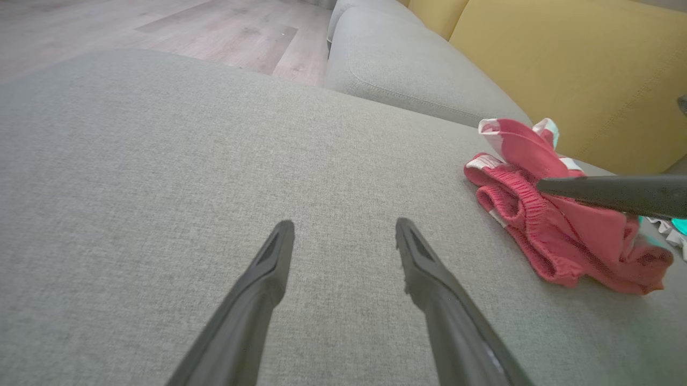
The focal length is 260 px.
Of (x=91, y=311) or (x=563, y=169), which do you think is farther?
(x=563, y=169)

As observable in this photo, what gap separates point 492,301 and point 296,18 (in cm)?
283.6

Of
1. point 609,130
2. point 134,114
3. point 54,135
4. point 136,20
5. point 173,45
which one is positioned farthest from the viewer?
point 136,20

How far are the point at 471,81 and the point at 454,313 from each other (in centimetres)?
84.2

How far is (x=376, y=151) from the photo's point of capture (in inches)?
10.94

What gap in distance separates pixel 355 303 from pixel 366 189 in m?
0.103

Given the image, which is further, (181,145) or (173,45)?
(173,45)

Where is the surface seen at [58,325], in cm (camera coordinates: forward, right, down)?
(11.9, -14.0, 6.0)

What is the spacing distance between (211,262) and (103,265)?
0.056 m

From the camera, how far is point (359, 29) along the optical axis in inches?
36.00

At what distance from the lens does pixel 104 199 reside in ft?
0.545

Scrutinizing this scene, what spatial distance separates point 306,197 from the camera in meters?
0.208

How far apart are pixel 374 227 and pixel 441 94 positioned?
0.549 m

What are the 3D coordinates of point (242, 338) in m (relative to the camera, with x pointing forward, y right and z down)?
(0.062, -0.024, 0.032)

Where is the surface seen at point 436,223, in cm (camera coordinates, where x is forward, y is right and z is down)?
(22.5, 8.0, 1.6)

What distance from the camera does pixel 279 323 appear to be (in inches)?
5.72

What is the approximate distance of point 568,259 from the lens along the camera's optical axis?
0.204 metres

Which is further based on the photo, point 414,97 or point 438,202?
point 414,97

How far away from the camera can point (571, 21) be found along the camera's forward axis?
0.700 metres

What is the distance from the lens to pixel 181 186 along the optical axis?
18.7 cm

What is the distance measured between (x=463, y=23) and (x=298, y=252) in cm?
162.9

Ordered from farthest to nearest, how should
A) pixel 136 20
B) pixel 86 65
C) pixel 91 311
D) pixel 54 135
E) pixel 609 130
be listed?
1. pixel 136 20
2. pixel 609 130
3. pixel 86 65
4. pixel 54 135
5. pixel 91 311

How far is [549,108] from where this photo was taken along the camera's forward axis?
2.356 ft
